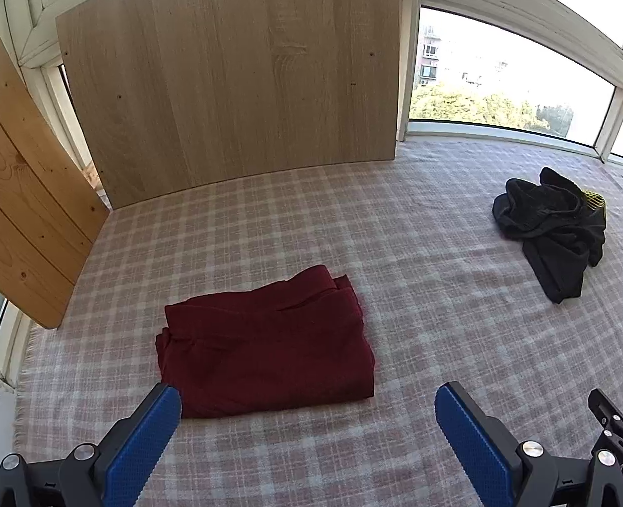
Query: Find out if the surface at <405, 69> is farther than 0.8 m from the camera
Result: No.
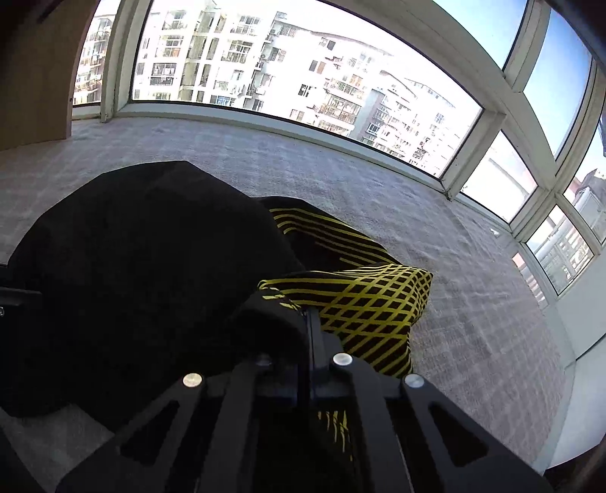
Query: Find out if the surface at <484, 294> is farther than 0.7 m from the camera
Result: No.
